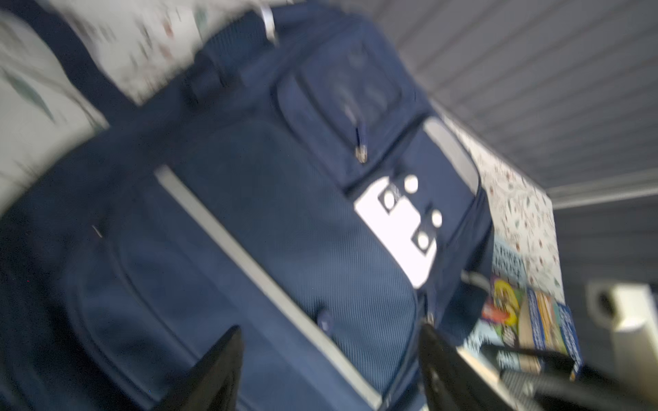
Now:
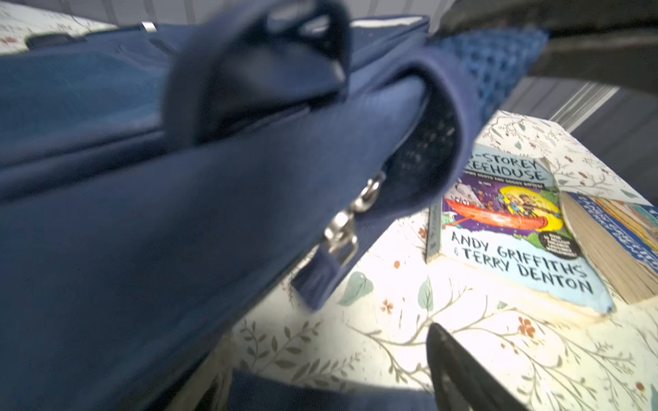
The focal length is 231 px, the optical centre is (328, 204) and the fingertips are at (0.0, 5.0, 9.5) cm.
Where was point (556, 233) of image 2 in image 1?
[511, 328]
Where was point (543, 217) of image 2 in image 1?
[509, 313]
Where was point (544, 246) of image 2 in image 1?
[501, 336]
